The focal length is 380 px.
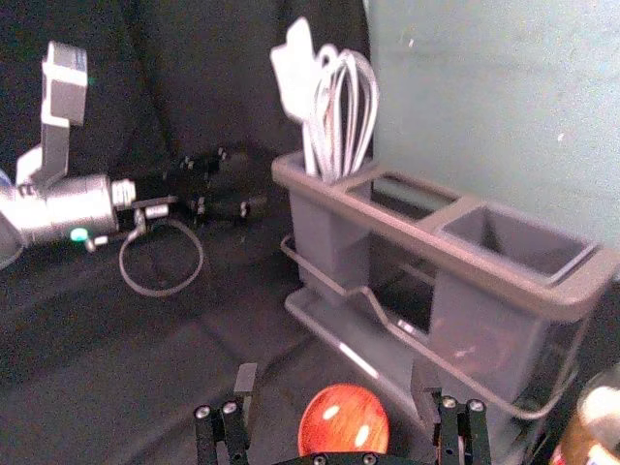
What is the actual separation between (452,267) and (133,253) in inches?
17.28

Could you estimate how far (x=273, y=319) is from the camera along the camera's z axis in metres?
0.387

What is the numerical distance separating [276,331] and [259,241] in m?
0.167

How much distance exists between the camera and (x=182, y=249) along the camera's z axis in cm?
50.8

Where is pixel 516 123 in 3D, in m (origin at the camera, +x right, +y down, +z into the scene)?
(0.382, -0.203, 0.698)

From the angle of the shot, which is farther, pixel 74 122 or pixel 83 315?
pixel 83 315

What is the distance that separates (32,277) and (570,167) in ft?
2.786

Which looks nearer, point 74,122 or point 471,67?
point 74,122

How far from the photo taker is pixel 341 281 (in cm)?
32.7

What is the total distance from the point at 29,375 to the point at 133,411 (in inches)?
5.06

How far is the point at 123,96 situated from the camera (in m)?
0.703

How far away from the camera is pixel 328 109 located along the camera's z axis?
0.951 ft

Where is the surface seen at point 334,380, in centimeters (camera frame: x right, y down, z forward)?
(2.1, 12.4, 32.0)

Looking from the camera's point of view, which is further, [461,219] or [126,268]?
[126,268]

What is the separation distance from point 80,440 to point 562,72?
2.605 feet

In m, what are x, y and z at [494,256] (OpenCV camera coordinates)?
(0.091, 0.011, 0.186)

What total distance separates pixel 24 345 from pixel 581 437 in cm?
48.2

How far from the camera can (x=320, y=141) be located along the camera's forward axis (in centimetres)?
29.5

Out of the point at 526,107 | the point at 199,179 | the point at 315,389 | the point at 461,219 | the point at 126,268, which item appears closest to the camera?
the point at 461,219

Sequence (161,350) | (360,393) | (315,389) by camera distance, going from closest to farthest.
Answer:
(360,393)
(315,389)
(161,350)

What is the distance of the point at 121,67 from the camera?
0.684 meters

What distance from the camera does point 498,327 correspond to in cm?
20.0

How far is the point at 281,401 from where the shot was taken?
0.310m
